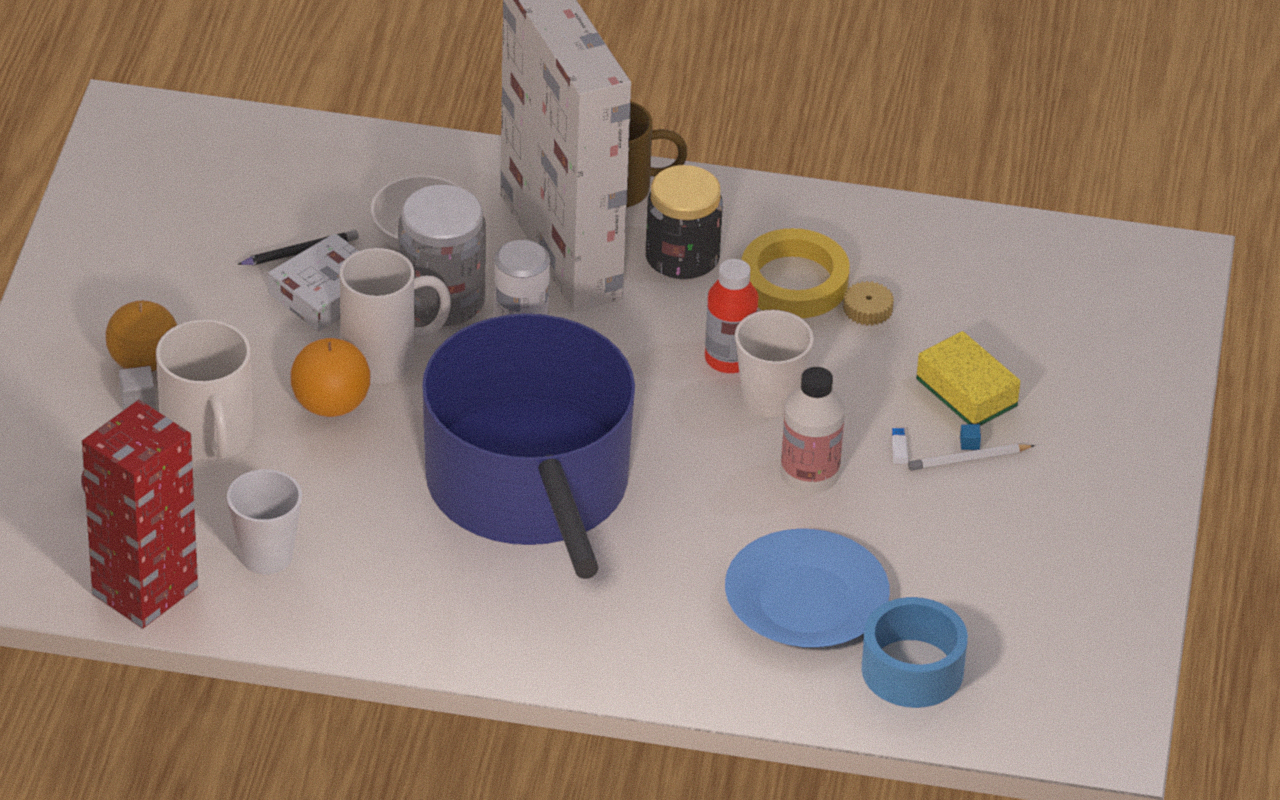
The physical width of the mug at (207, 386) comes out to 0.09 metres.
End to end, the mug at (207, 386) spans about 0.13 metres.
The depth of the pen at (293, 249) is 4.80 metres.
